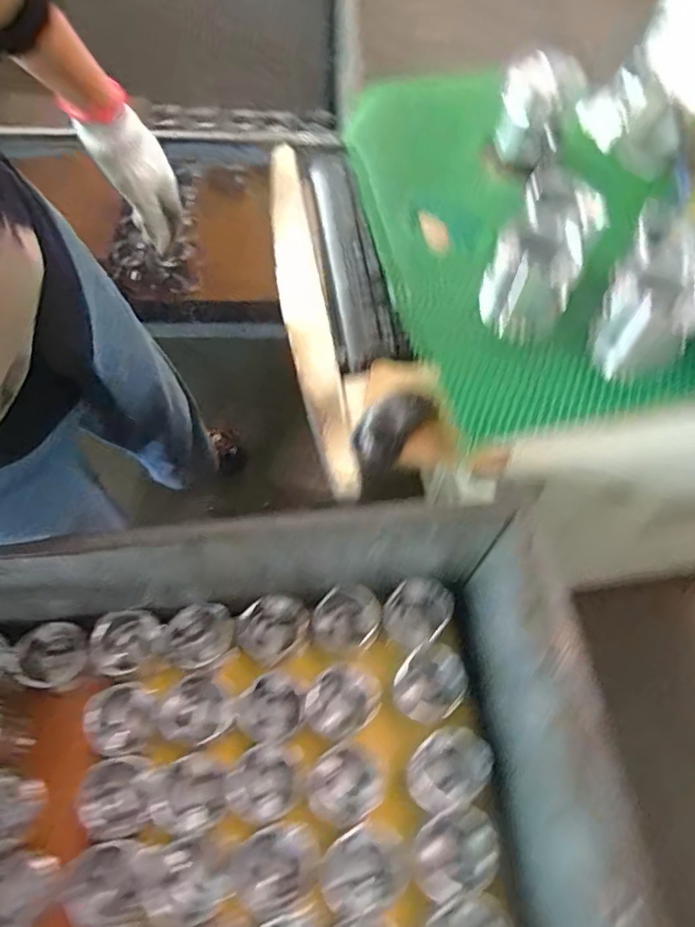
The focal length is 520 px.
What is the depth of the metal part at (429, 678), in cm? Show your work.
Endpoints: (429, 645), (429, 724)
Real size ~ 11.2 cm
Size in pixels = 724 - 645 = 79 px
Depth = focal length * real size / size in pixels = 520 * 11.2 / 79 = 73.7 cm
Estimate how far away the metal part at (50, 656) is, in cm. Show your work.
Endpoints: (13, 657), (87, 657)
Real size ~ 10.4 cm
Size in pixels = 87 - 13 = 74 px
Depth = focal length * real size / size in pixels = 520 * 10.4 / 74 = 73.1 cm
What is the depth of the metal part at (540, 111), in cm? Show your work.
Endpoints: (562, 52), (503, 166)
Real size ~ 16.8 cm
Size in pixels = sqrt((562 - 503)**2 + (166 - 52)**2) = 128 px
Depth = focal length * real size / size in pixels = 520 * 16.8 / 128 = 68.2 cm
